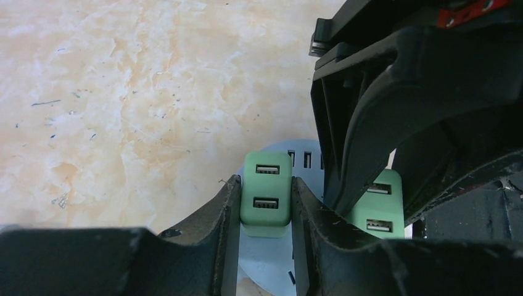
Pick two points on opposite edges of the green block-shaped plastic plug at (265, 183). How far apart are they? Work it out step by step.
True span ≈ 4.4 cm
Endpoints: (264, 236), (267, 152)
Span in pixels = sqrt((267 - 264)^2 + (236 - 152)^2) = 84 px
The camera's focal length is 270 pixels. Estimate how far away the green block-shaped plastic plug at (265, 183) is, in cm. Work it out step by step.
Depth = focal length * true span / span in pixels = 270 * 4.4 / 84 = 14.1 cm
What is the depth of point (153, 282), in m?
0.03
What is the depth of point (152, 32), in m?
0.28
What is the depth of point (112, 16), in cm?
29.3
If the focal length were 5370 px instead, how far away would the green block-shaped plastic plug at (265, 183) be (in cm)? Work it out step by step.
Depth = focal length * true span / span in pixels = 5370 * 4.4 / 84 = 281.3 cm
